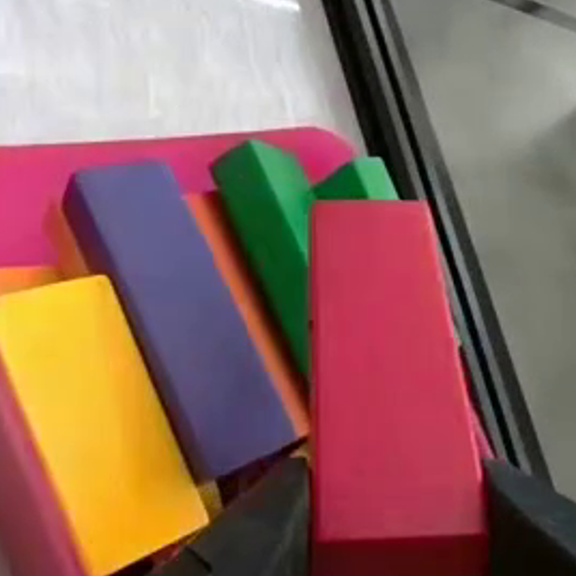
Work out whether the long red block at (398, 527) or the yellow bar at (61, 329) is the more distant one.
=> the yellow bar
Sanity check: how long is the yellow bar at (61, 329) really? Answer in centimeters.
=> roughly 6.0 centimeters
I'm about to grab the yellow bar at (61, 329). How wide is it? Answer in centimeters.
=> roughly 2.7 centimeters
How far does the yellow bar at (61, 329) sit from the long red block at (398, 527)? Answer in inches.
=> roughly 3.5 inches
